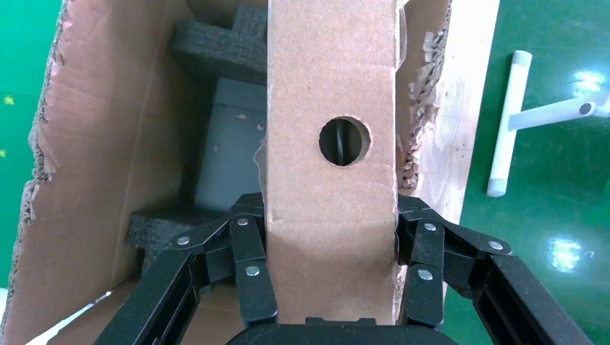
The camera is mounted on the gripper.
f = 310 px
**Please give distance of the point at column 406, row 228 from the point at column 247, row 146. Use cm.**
40.5 cm

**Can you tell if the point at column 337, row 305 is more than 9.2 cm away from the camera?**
yep

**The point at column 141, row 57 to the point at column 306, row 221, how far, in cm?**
33.0 cm

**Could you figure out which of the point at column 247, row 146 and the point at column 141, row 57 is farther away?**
the point at column 247, row 146

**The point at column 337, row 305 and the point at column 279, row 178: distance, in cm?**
5.5 cm

